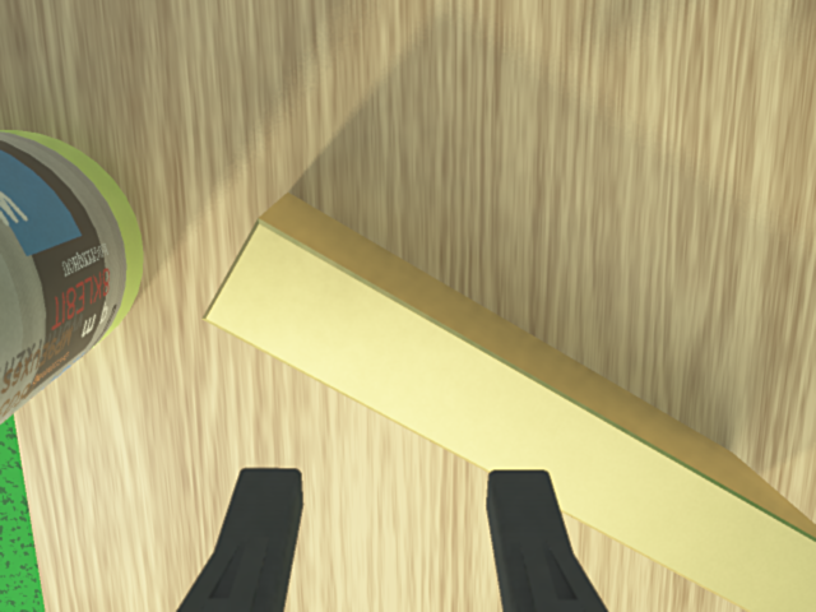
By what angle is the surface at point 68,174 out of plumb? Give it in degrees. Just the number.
0
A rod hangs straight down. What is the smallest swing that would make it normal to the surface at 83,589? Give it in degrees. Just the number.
0
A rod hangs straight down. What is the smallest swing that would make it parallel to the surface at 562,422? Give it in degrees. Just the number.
90
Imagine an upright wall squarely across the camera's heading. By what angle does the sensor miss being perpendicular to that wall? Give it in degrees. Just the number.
14
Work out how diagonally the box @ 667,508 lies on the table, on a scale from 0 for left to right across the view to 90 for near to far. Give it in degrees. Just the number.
31
